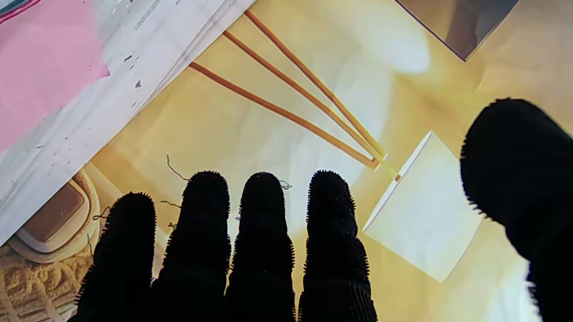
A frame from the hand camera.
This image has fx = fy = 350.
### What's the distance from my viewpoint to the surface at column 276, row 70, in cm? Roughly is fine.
~62 centimetres

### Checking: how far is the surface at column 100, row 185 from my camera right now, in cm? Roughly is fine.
~50 centimetres

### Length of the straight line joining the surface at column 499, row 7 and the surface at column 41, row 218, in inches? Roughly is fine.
~39 inches

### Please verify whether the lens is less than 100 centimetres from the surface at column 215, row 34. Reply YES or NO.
YES

